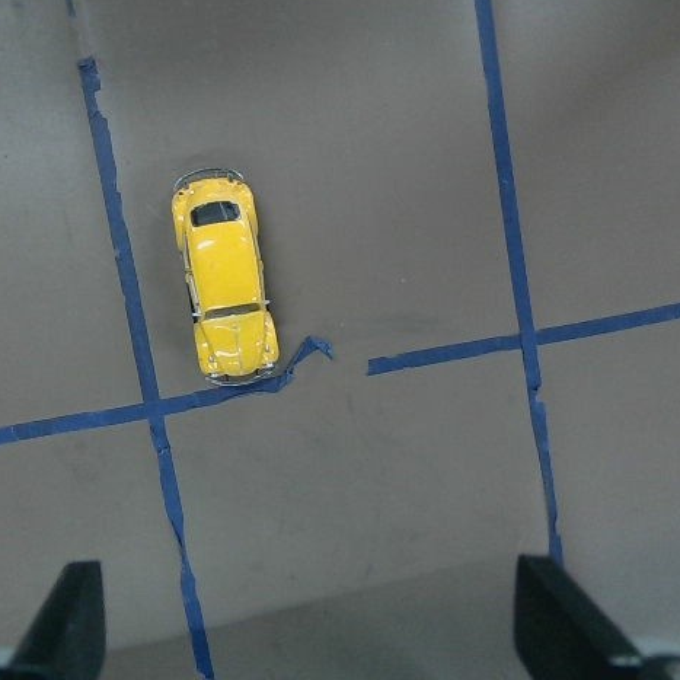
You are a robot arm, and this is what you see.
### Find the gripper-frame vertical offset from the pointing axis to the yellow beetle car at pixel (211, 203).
It's 109 mm up.

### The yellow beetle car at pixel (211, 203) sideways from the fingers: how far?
Best guess: 37 mm to the left.

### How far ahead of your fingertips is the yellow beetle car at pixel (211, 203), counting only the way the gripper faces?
225 mm or so.

